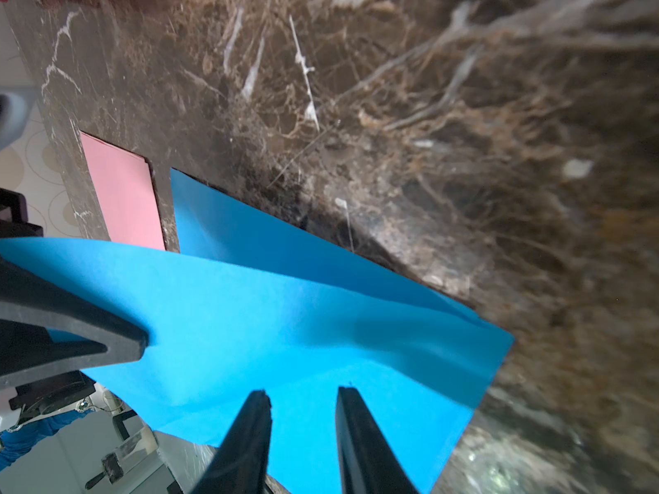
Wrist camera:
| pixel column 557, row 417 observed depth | 8.1 centimeters |
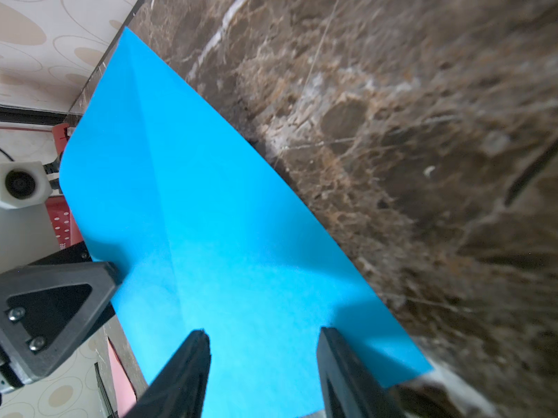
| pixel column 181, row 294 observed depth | 12.7 centimeters |
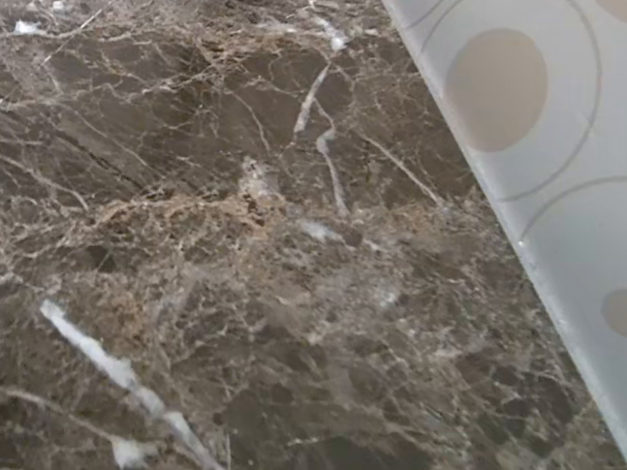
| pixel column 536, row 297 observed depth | 28.4 centimeters |
